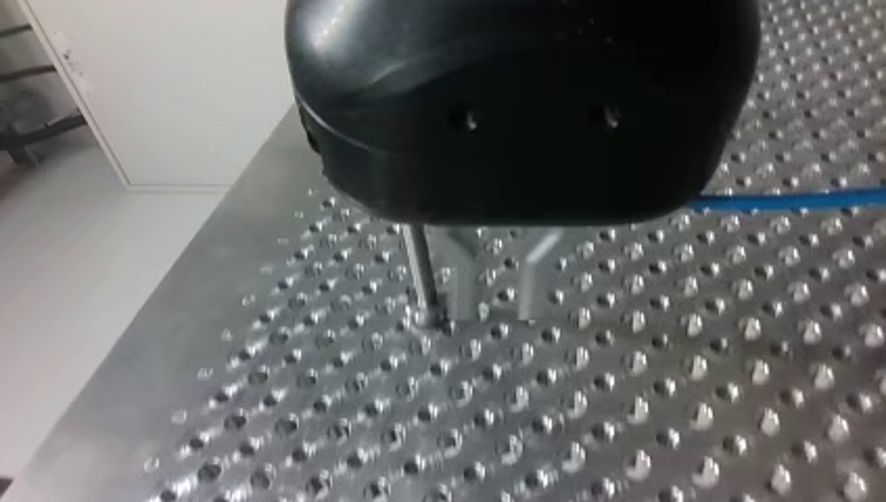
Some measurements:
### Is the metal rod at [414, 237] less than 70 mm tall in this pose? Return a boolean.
true

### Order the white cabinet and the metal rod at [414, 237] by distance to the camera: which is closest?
That would be the metal rod.

